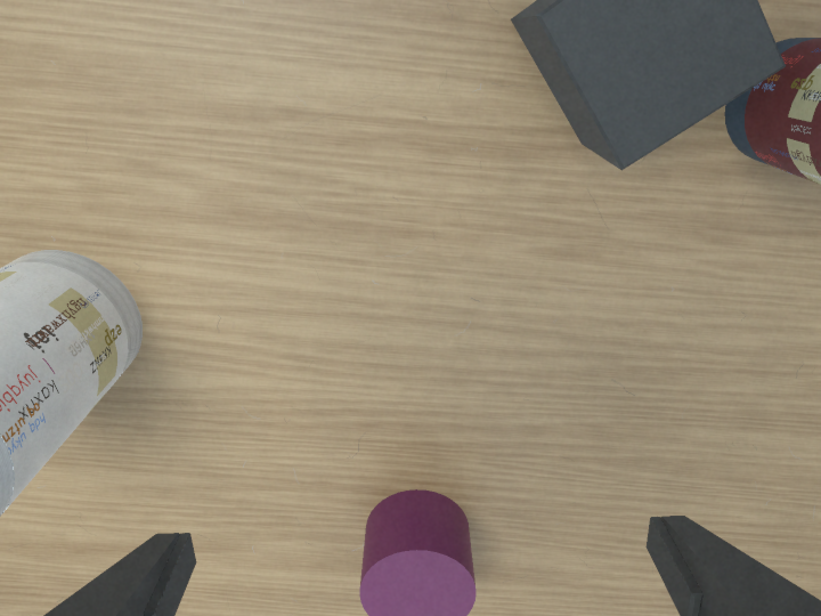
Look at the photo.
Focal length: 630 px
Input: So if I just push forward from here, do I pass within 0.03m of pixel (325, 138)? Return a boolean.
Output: false
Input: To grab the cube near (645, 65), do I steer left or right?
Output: Right for the cube near (645, 65).
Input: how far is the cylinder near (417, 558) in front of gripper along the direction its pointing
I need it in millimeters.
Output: 120mm forward.
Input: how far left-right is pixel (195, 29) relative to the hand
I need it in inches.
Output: About 3.0in to the left.
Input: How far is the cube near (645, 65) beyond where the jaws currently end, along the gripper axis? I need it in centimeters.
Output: Still 10.1cm.
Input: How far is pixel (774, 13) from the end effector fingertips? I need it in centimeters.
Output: 21.6cm from the fingertips.
